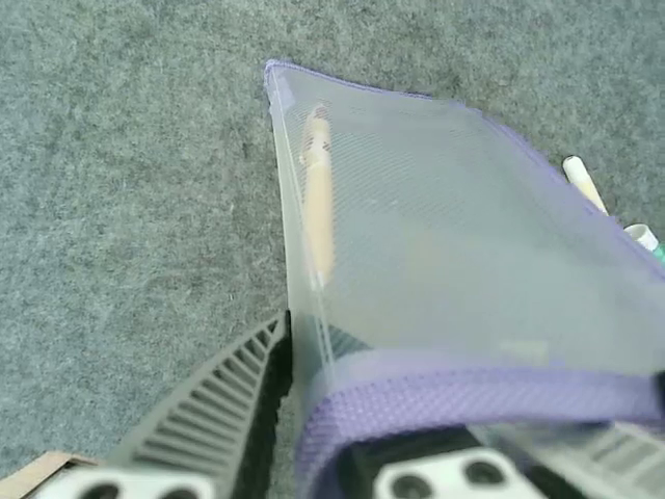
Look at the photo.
How far does the camera sit from the surface at <360, 197>?
[A] 35.6 centimeters
[B] 13.8 centimeters
[C] 22.2 centimeters

C

How far does the camera sit from the surface at <649, 201>?
[A] 60.2 centimeters
[B] 201.8 centimeters
[C] 32.9 centimeters
[D] 110.2 centimeters

C

How far does the camera sit from the surface at <590, 192>?
[A] 30.7 centimeters
[B] 51.7 centimeters
[C] 18.2 centimeters
[D] 87.3 centimeters

A

How far does the camera sit from the surface at <285, 19>?
[A] 14.4 centimeters
[B] 25.8 centimeters
[C] 8.1 centimeters
[D] 4.5 centimeters

B

How far does the camera sit from the surface at <637, 215>?
[A] 15.2 centimeters
[B] 32.6 centimeters

B

